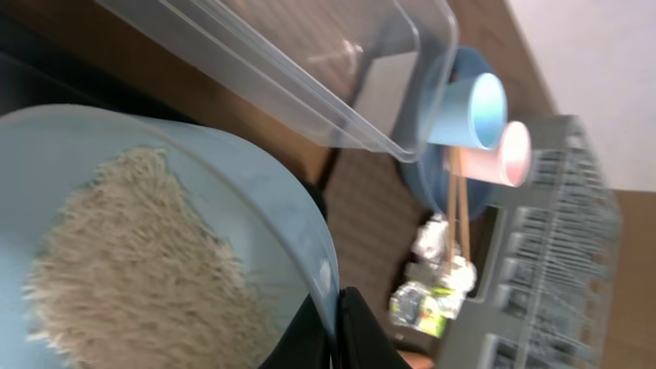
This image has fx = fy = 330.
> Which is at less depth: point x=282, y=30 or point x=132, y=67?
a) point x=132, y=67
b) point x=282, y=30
a
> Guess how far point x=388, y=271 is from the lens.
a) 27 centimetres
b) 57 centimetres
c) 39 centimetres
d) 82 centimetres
c
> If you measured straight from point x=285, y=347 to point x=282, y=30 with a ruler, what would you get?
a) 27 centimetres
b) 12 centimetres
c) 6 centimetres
a
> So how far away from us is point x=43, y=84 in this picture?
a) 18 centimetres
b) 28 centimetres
a
